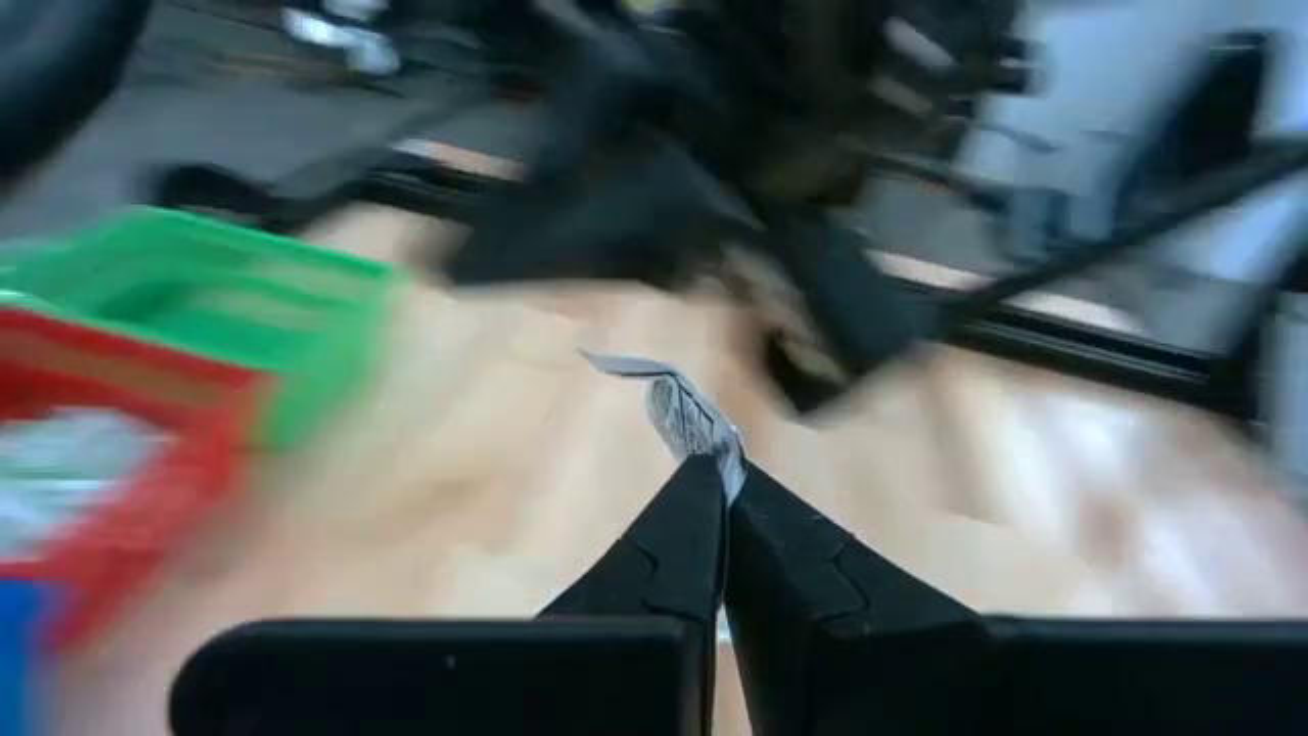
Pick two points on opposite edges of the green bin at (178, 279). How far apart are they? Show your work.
Actual span ≈ 15.3 cm
Edge pixels: (101, 224), (365, 377)
Apparent span = √((365 − 101)² + (377 − 224)²) = 305 px
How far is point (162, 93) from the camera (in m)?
3.16
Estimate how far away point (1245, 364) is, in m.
0.50
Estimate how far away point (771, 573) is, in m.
0.07
